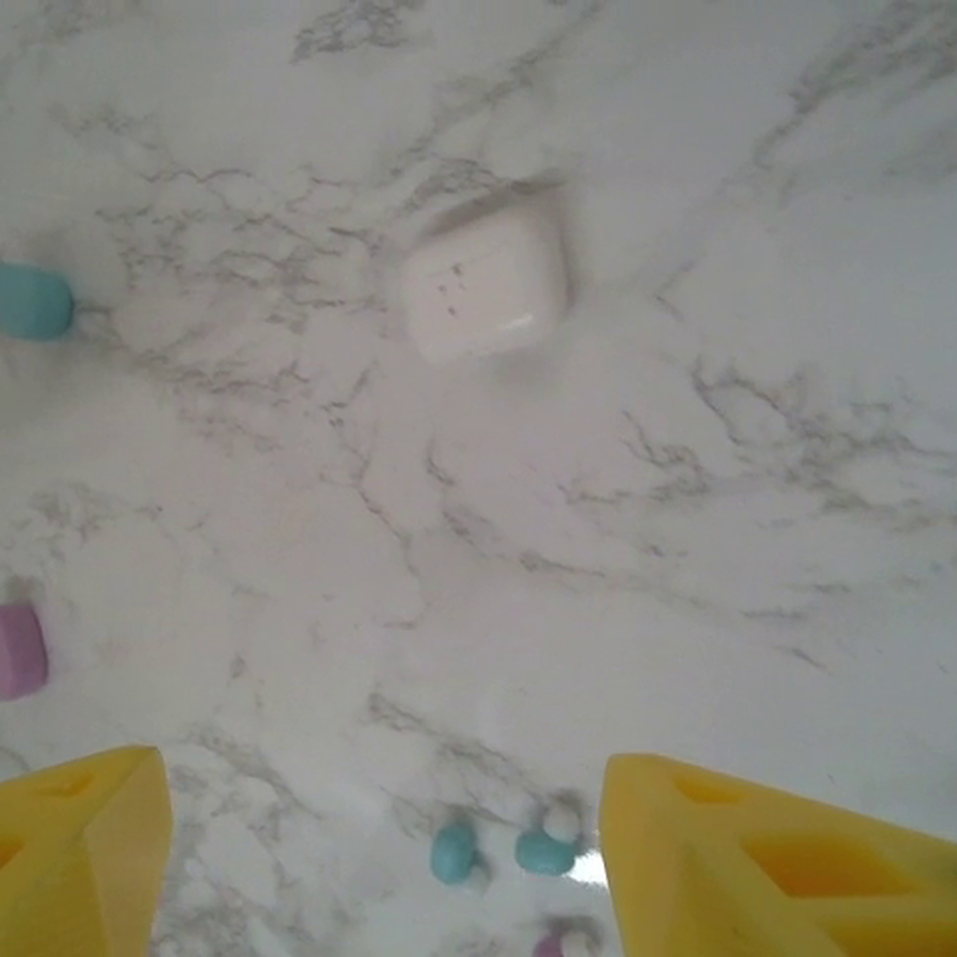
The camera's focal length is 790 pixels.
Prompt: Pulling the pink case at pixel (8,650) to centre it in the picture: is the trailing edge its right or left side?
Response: Left.

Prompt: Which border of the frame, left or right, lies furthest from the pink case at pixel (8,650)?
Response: Right.

